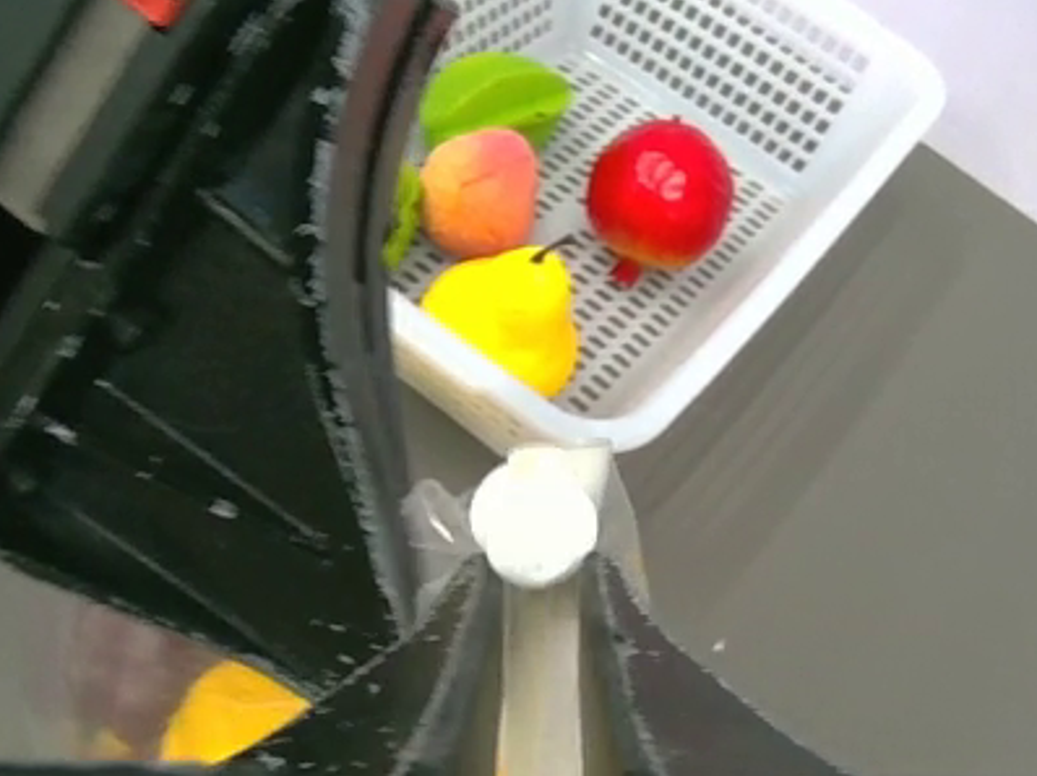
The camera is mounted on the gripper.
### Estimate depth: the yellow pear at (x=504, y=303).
44.2 centimetres.

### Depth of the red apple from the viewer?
51.1 centimetres.

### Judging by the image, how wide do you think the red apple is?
7.5 centimetres.

